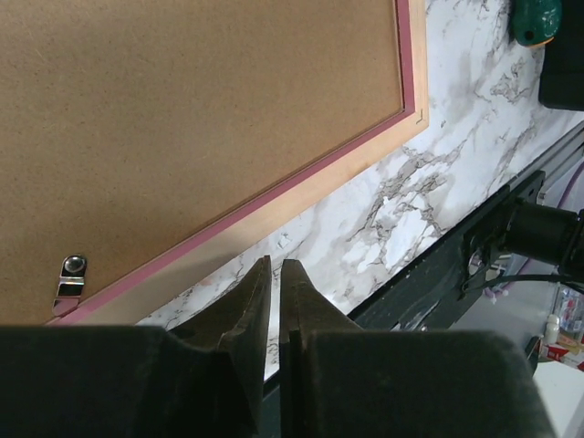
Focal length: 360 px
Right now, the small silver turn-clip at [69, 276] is 77 millimeters from the gripper tips.
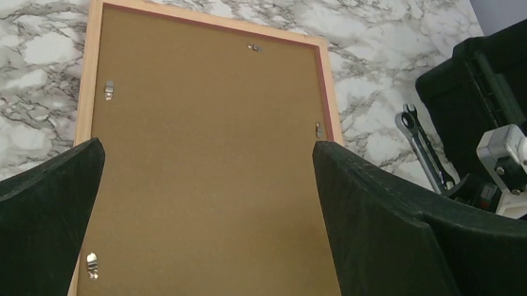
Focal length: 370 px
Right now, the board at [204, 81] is 313 millimeters from the gripper tips.
